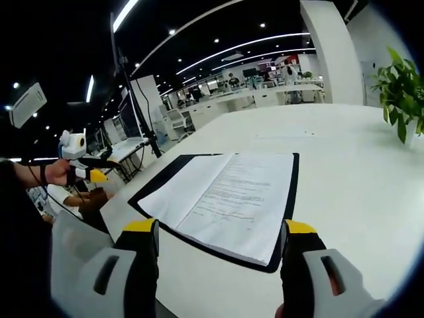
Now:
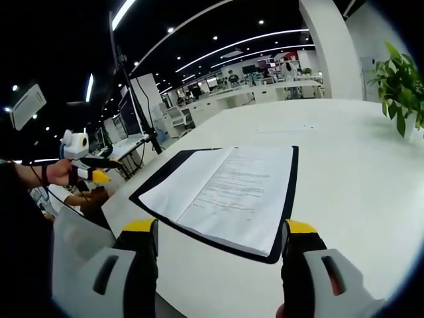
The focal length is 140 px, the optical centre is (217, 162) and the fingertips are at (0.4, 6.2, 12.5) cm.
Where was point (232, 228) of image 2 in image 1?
[231, 237]
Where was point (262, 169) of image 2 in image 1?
[262, 176]
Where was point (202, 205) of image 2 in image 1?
[201, 212]
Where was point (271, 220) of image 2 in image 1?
[271, 229]
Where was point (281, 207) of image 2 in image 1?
[281, 216]
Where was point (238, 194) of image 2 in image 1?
[238, 202]
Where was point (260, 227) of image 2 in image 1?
[260, 236]
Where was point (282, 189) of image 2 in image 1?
[282, 198]
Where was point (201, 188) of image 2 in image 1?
[200, 195]
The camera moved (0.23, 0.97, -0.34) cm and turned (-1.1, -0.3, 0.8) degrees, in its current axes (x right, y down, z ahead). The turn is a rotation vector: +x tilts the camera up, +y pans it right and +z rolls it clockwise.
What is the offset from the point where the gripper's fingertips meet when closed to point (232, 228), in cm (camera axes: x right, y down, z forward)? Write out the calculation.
Same point in image 1: (231, 237)
Lens distortion: too large to triangulate
Estimated depth ≈ 20.3 cm
Right of the camera ≈ 2.3 cm
Down from the camera ≈ 10.4 cm
From the fingertips = (right, down, depth) - fingertips = (2.3, 10.4, 20.3) - (0.4, 6.2, 12.5) = (1.9, 4.2, 7.8) cm
Between the fingers? no
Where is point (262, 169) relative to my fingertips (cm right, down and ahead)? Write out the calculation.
Same point in image 1: (262, 176)
Lens distortion: small
Corrected for the turn = (262, 176) rotated by (1.1, 0.3, -0.8) degrees = (263, 173)
Parallax in y = 173 - 169 = 4 px, too small to triangulate
Estimated depth ≈ 31.5 cm
Right of the camera ≈ 10.4 cm
Down from the camera ≈ 1.7 cm
From the fingertips = (right, down, depth) - fingertips = (10.4, 1.7, 31.5) - (0.4, 6.2, 12.5) = (10.0, -4.5, 19.0) cm
Between the fingers? no
